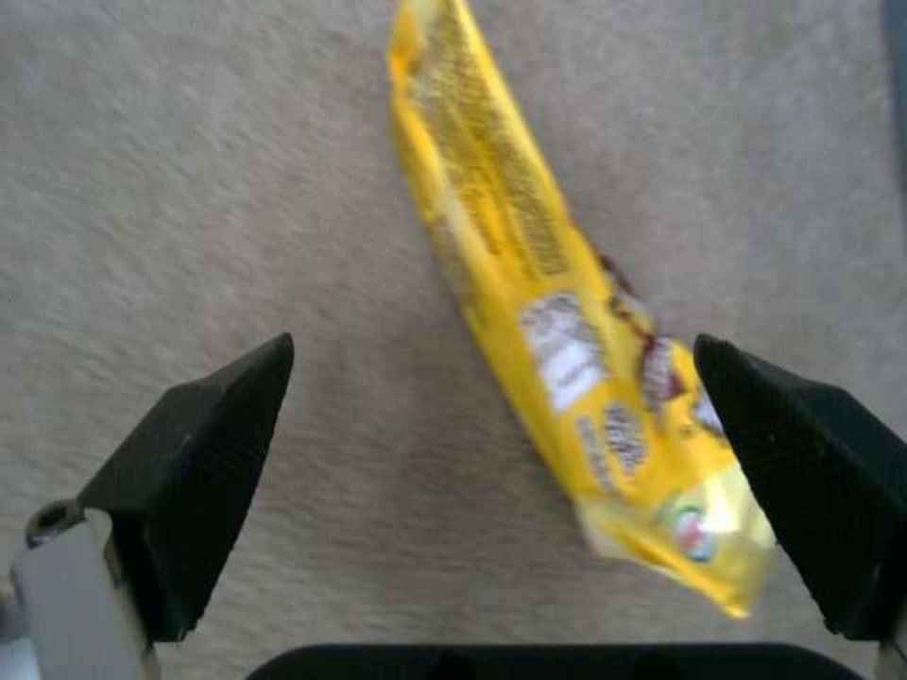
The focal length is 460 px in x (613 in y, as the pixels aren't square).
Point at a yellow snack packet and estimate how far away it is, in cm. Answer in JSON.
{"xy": [609, 398], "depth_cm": 17.1}
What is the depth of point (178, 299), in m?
0.144
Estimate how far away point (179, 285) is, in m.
0.144
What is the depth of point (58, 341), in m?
0.132
